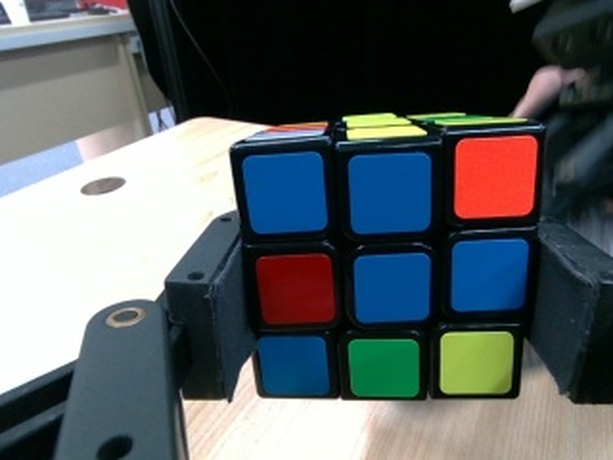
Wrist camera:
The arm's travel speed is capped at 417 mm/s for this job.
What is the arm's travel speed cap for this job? The arm's travel speed is capped at 417 mm/s.
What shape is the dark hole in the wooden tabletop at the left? Round
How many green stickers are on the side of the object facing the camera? One
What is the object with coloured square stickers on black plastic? A puzzle cube
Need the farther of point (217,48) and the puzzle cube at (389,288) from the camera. Point (217,48).
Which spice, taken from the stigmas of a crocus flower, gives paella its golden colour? Saffron
